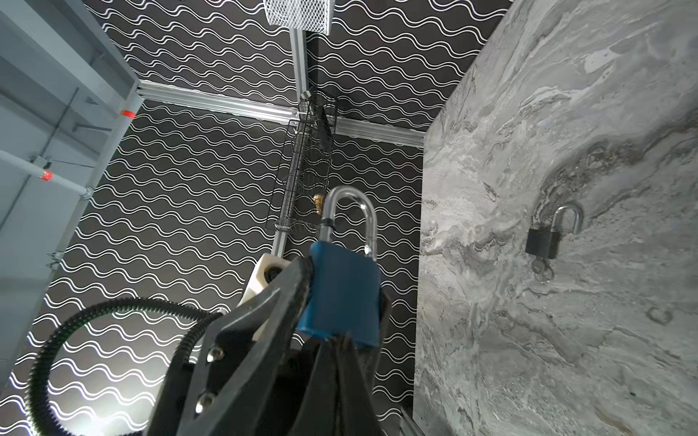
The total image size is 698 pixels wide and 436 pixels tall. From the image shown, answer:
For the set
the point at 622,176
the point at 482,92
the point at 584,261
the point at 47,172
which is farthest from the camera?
the point at 47,172

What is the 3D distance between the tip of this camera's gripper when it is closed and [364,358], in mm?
21

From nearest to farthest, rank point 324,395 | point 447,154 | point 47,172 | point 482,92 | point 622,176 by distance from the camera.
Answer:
point 324,395, point 622,176, point 482,92, point 447,154, point 47,172

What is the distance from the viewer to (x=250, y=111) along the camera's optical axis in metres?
0.810

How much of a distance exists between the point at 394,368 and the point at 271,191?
574 millimetres

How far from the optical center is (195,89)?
0.801 metres

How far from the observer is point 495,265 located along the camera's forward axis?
0.358m

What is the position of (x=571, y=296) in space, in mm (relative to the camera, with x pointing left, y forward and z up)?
(-236, 244, -79)

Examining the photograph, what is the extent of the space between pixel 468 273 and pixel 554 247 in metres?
0.170

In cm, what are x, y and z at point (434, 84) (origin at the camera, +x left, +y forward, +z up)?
(-25.6, 63.8, 31.2)

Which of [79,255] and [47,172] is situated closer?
[79,255]

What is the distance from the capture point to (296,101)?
2.536ft

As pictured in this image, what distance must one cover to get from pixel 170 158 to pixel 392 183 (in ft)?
2.275

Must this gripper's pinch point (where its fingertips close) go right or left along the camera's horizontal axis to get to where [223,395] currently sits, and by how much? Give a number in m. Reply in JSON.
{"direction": "left", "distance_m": 0.040}

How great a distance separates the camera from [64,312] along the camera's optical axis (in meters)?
0.601

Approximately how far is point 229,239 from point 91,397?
437mm

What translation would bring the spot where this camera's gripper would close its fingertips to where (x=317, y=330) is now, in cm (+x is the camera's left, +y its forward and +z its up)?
(0.6, -0.4, 1.0)

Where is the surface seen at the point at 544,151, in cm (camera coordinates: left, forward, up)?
(-25.9, 30.3, 7.1)

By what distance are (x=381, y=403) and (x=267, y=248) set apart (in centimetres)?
48.0

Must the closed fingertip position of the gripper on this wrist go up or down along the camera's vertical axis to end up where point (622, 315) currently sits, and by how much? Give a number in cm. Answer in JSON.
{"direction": "down", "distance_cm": 3.0}

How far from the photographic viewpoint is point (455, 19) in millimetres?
490

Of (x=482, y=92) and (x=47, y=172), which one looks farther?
(x=47, y=172)

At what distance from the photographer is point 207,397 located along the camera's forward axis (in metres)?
0.097

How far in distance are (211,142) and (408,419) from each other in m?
0.895

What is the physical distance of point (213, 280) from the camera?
2.152 ft

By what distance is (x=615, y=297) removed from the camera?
20.8cm

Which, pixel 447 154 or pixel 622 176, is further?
pixel 447 154
